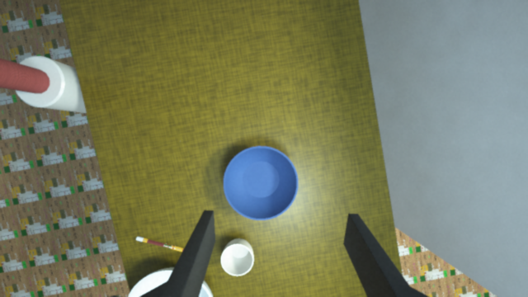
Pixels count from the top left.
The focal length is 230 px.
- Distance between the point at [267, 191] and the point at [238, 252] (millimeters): 134 mm
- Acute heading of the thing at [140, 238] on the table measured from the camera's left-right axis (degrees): 16 deg
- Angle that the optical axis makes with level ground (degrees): 86 deg
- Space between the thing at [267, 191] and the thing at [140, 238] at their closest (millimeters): 128 mm
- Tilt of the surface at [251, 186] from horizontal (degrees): 1 deg
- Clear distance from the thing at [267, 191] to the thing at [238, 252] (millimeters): 48 mm
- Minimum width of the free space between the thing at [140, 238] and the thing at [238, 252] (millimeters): 51 mm
